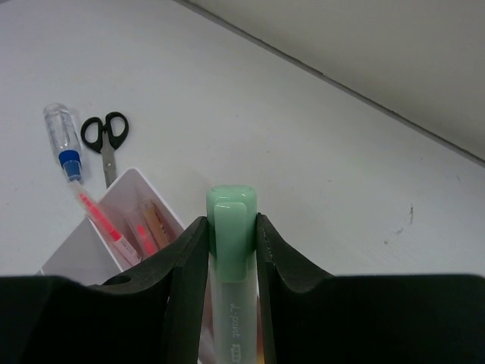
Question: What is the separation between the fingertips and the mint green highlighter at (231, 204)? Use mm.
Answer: about 19 mm

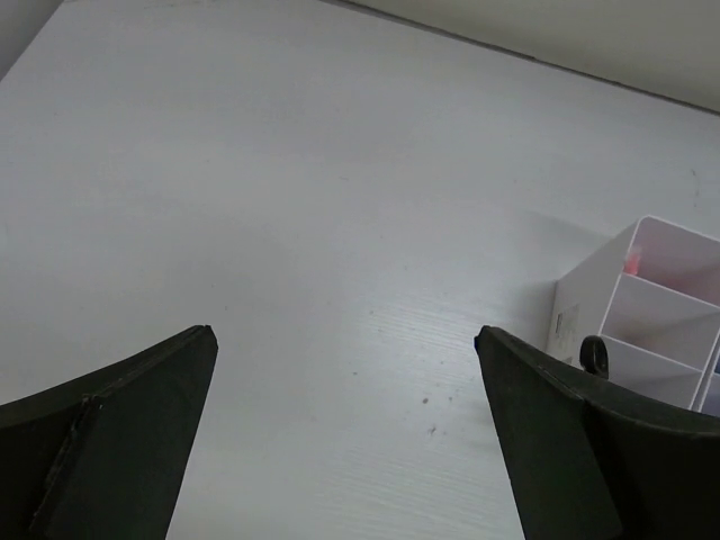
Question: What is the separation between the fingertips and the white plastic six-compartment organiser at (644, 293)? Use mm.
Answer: about 351 mm

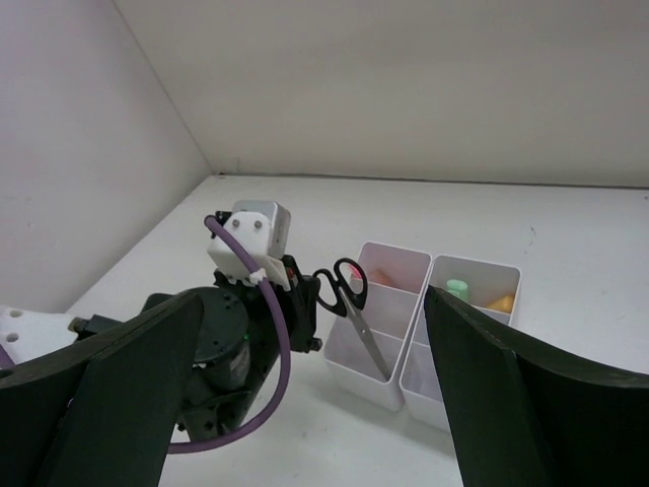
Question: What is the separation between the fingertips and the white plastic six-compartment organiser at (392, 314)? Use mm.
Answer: about 379 mm

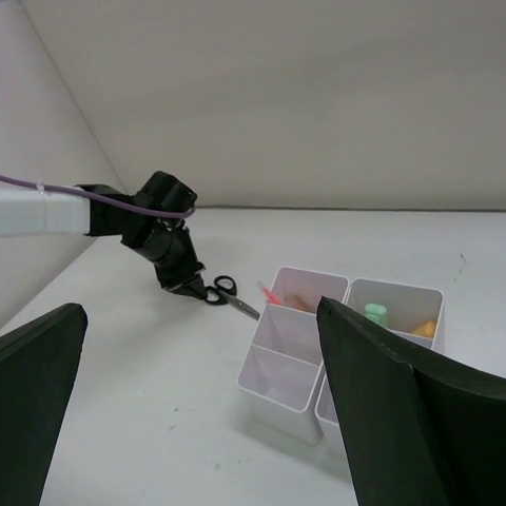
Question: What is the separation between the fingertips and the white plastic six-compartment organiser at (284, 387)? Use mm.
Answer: about 410 mm

